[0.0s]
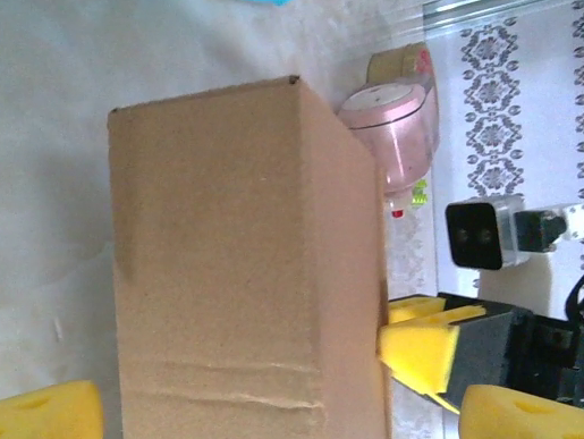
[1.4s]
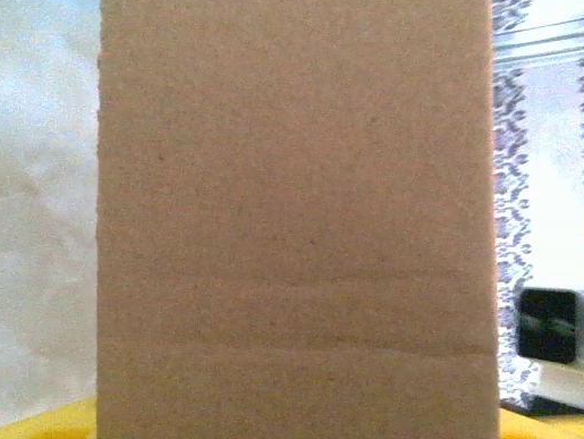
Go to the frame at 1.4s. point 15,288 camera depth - 5.4 inches.
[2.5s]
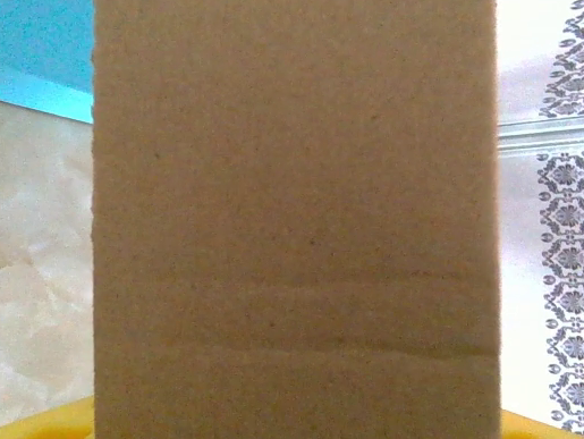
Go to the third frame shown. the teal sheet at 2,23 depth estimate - 7.2 inches.
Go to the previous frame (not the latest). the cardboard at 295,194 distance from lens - 2.1 inches.
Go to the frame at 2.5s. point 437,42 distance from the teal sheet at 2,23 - 7.7 inches.
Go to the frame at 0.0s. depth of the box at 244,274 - 3.9 inches.
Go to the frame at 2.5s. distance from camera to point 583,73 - 21.3 inches.
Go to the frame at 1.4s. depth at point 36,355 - 5.6 inches.
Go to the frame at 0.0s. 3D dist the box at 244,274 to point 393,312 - 6.7 inches.
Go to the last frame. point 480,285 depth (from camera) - 2.1 inches.
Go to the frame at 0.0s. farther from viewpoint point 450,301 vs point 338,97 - Point 338,97.
